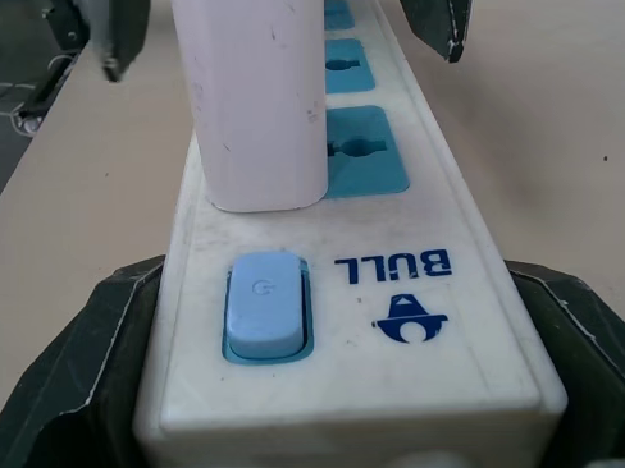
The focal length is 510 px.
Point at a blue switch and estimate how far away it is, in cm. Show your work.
Position in the image: (263, 313)
Opposite edges: (227, 306), (302, 306)
Size in the image = 302 - 227 = 75 px
Actual size: about 1.1 cm
Depth = focal length * actual size / size in the image = 510 * 1.1 / 75 = 7.5 cm
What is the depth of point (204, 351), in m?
0.071
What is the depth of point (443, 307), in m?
0.074
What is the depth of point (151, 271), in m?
0.084
